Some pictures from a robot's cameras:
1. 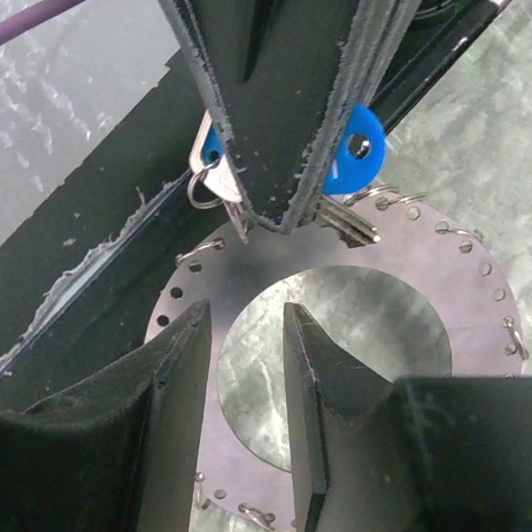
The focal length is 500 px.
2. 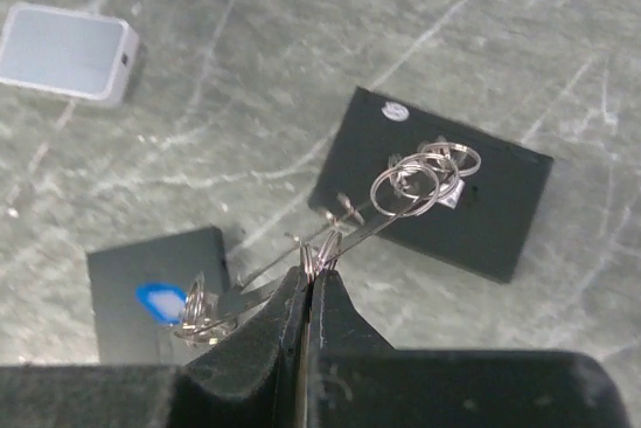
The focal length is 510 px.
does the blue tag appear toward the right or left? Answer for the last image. left
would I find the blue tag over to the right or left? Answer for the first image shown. right
